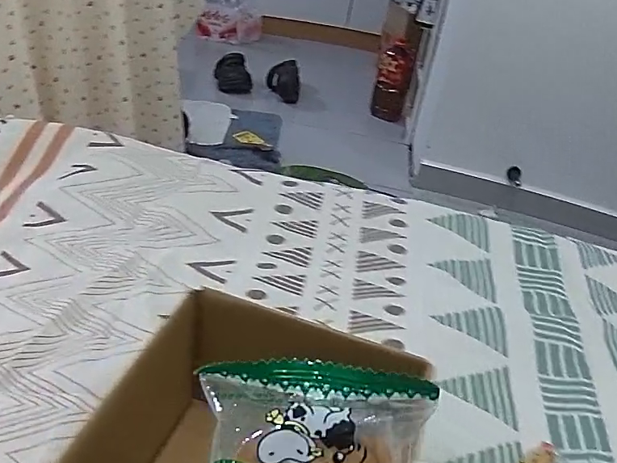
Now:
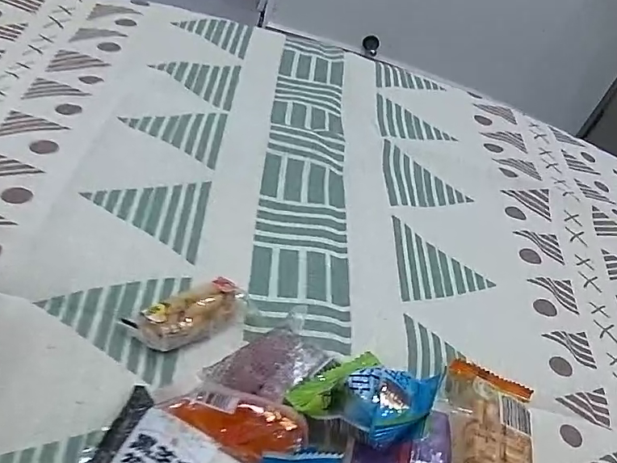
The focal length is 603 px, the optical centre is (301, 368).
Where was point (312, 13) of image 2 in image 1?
[459, 147]
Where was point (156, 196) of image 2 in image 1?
[478, 381]
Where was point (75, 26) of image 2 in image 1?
[356, 224]
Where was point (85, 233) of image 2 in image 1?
[448, 414]
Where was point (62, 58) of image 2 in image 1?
[365, 259]
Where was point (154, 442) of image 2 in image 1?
out of view
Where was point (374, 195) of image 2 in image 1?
[605, 365]
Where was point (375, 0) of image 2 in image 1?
[514, 131]
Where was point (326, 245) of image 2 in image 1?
[587, 409]
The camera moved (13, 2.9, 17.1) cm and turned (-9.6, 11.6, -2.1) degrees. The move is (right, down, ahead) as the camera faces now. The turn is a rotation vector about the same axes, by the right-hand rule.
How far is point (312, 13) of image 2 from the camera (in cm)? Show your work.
Match in image 1: (459, 147)
Lens distortion: too large to triangulate
Depth by eye ≈ 133.9 cm
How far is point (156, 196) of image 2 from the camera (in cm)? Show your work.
Match in image 1: (478, 381)
Lens distortion: too large to triangulate
Depth by eye ≈ 32.3 cm
